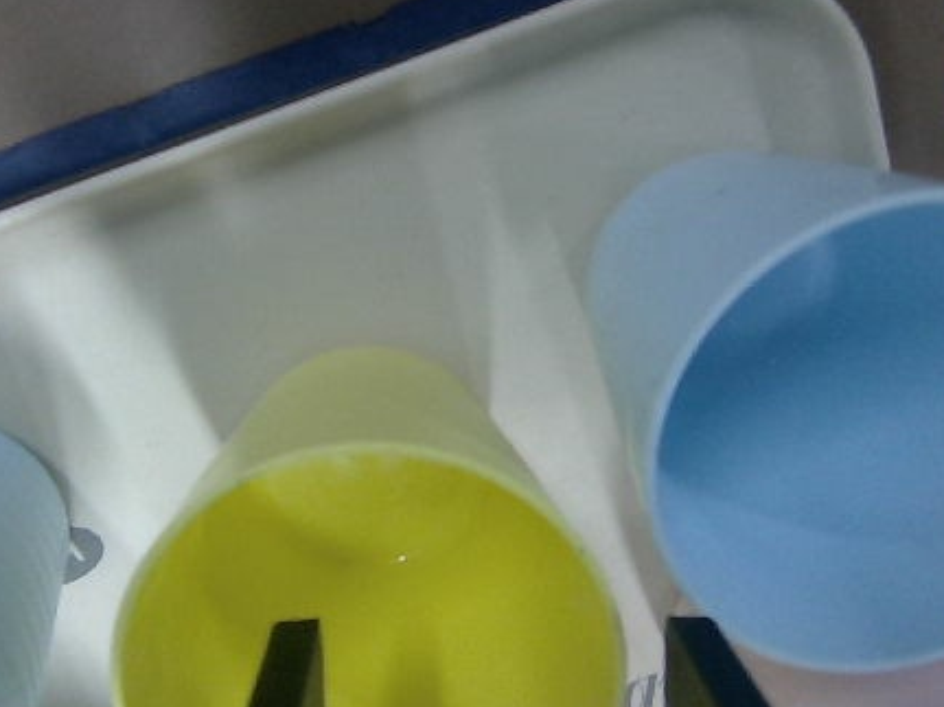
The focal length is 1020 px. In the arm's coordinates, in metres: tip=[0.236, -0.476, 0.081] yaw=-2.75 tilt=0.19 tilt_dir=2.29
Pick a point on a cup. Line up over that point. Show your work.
Cup: pixel (371, 506)
Going straight down, the gripper lands at: (454, 493)
Offset right in the image: about -0.018 m
Offset up in the image: about -0.004 m
Image right, in the arm's axes = (cos(yaw), sin(yaw)) = (cos(-2.75), sin(-2.75)) = (-0.924, -0.382)
Image up, in the arm's axes = (-sin(yaw), cos(yaw)) = (0.382, -0.924)
Move = offset right * image right + offset up * image up = -0.018 * (-0.924, -0.382) + (-0.004) * (0.382, -0.924) = (0.015, 0.011) m
Target = tip + move = (0.236, -0.476) + (0.015, 0.011) = (0.251, -0.465) m
Length of the move = sqrt(0.015^2 + 0.011^2) = 0.019 m
Already lined up (within 0.02 m)? 0.019 < 0.02, so yes
